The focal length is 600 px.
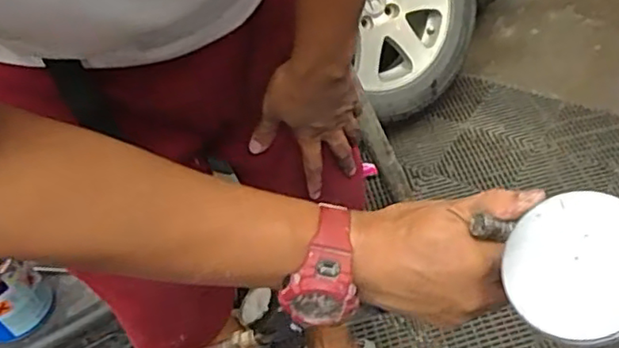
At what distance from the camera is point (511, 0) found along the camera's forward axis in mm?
2047

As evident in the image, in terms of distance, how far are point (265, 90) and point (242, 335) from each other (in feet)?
0.780

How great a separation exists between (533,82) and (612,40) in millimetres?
333

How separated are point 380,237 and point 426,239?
0.106 ft

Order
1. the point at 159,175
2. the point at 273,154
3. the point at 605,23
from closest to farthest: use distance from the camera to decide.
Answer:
the point at 159,175, the point at 273,154, the point at 605,23

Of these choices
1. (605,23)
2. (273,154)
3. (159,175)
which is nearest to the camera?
(159,175)

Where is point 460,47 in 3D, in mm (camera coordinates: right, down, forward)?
(392, -318, 1506)

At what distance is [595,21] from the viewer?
1.853 metres

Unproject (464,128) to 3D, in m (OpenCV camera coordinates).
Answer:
(0.416, -0.119, 1.559)

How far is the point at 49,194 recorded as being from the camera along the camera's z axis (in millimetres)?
337

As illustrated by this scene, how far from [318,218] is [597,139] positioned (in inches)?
50.01

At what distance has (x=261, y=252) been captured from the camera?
39.4 cm

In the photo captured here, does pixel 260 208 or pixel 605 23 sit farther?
pixel 605 23

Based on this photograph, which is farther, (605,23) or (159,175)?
(605,23)

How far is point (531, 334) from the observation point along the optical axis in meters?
1.092

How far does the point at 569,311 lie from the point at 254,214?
20.2 cm

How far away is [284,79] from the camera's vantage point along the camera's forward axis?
0.595 meters

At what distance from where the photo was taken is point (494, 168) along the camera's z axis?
4.826 ft

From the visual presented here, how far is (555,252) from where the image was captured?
0.981 feet

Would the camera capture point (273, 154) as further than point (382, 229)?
Yes

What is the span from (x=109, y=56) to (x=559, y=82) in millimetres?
1415

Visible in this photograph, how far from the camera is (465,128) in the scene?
1563 mm

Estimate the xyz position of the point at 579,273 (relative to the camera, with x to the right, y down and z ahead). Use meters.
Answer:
(0.138, 0.050, 0.288)
